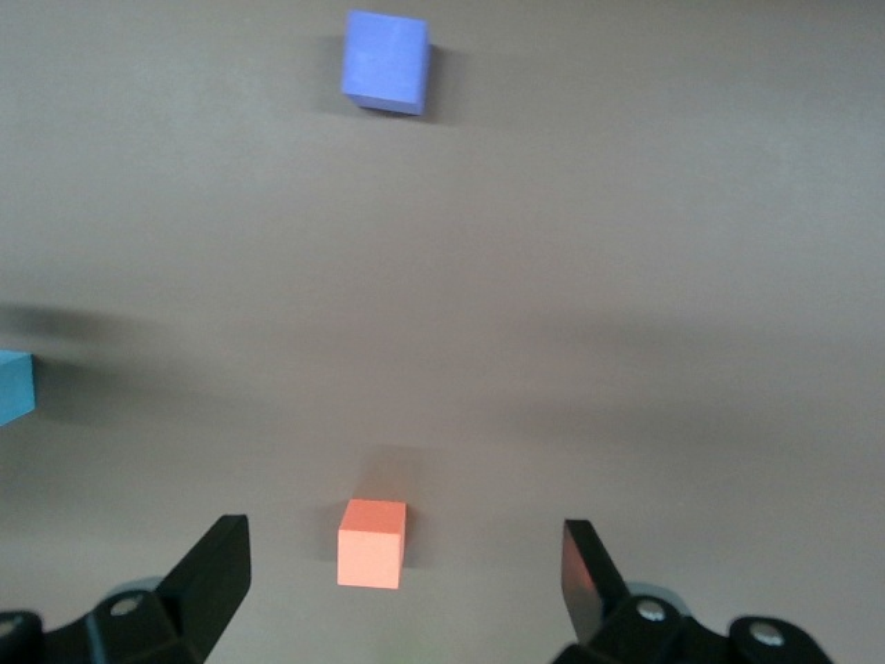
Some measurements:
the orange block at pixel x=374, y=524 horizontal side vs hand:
left
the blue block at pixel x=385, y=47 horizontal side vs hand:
left
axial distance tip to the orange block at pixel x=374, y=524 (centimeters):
35.1
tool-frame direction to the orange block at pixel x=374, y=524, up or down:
down
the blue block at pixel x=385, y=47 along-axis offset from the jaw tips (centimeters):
27.9
